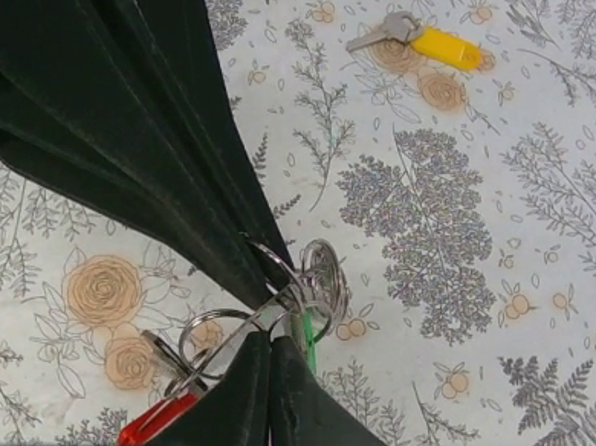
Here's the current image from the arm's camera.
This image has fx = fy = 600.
left or right of the gripper, the yellow-capped metal key @ (440,46)? right
How far away along the pointing direction is the yellow-capped metal key @ (440,46) from the gripper fingertips? I need it in centimetres. 27.2
